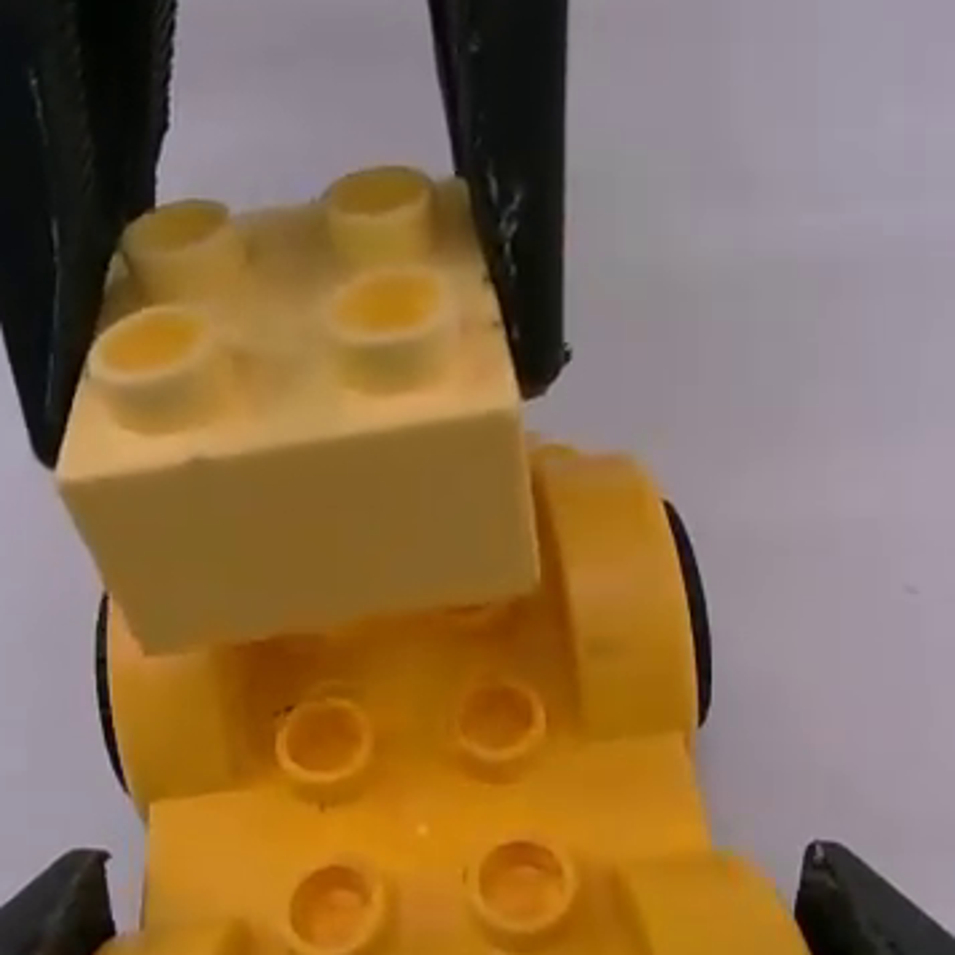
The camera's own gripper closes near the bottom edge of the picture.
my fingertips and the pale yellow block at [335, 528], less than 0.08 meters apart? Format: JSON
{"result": true}

